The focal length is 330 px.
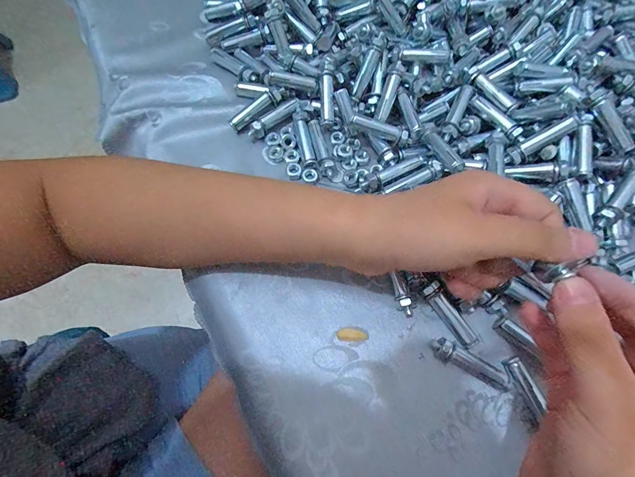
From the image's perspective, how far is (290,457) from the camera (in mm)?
209

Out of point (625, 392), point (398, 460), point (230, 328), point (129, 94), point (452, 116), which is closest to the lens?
point (625, 392)

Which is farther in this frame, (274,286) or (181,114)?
(181,114)

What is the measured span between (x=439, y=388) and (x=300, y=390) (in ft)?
0.311

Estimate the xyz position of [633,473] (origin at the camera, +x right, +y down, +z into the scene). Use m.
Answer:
(0.112, 0.083, 0.116)

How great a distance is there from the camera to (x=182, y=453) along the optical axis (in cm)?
32.3

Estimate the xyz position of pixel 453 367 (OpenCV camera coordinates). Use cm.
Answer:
(9.5, 9.0, 22.9)

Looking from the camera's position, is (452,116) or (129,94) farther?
(129,94)

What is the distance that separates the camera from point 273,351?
230 mm

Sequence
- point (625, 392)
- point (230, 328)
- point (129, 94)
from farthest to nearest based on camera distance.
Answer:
point (129, 94) > point (230, 328) > point (625, 392)

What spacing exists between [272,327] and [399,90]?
0.220 m

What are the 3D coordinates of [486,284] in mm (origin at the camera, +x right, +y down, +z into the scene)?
(97, 26, 187)

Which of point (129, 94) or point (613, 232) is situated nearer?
point (613, 232)

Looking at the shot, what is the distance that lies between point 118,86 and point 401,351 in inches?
13.40

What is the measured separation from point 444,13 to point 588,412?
336 millimetres

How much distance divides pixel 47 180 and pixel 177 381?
10.38 inches

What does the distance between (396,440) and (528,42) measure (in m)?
0.355

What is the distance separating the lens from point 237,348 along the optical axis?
23.7 centimetres

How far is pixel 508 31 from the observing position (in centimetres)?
30.4

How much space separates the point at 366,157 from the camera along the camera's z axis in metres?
0.282

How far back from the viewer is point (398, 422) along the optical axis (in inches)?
8.47

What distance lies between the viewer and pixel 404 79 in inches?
11.15

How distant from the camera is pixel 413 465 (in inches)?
8.11
